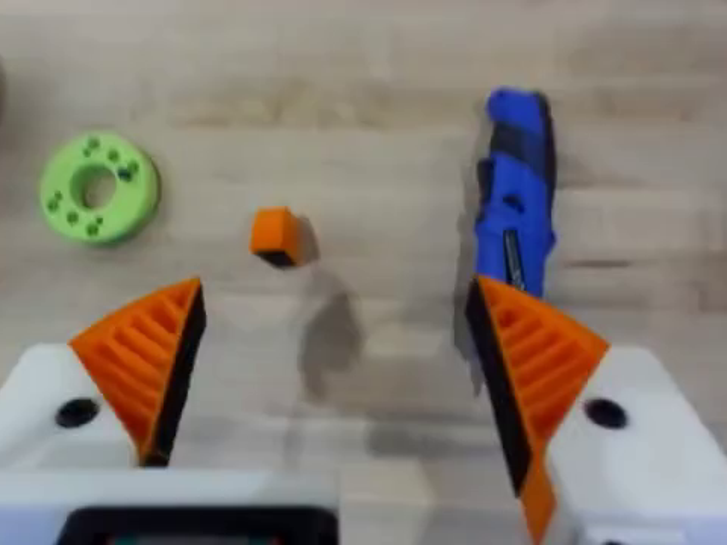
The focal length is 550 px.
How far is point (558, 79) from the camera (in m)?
0.426
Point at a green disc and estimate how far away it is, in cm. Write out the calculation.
Pixel: (97, 156)
Edge pixels: (57, 231), (139, 149)
Span in pixels = sqrt((139 - 57)**2 + (231 - 149)**2) = 116 px
True span ~ 8.7 cm
Depth = focal length * true span / span in pixels = 550 * 8.7 / 116 = 41.2 cm
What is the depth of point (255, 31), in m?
0.454
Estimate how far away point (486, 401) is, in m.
0.395
